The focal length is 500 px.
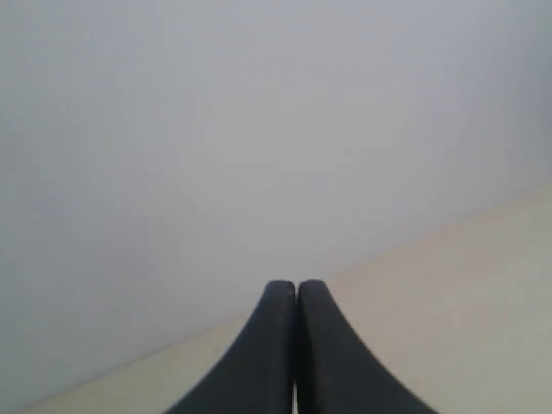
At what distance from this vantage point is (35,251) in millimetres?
691

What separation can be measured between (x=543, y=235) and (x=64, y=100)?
1.958 ft

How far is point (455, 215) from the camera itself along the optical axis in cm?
71.2

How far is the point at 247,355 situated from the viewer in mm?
85

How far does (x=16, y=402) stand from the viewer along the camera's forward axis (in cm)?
78.0

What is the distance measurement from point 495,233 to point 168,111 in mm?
444

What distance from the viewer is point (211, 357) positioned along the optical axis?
67.8cm

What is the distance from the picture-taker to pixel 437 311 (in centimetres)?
55.6

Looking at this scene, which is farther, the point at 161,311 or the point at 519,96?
the point at 161,311

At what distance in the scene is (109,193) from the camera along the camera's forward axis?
0.666 meters

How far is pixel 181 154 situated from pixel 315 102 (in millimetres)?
185

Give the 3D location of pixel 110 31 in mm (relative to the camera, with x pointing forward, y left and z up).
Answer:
(589, 193, 205)

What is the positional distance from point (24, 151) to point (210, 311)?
326 millimetres

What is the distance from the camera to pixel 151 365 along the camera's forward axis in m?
0.728

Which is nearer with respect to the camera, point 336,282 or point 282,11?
point 282,11

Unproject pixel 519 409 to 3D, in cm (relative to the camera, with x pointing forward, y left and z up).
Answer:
(40.2, -19.1, -15.8)

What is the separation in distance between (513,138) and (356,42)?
0.255 meters

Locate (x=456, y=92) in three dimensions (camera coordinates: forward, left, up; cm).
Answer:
(64.4, -23.4, 14.8)

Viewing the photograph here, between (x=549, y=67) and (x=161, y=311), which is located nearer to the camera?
(x=549, y=67)

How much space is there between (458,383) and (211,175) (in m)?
0.380

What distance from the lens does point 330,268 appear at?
73.1 cm
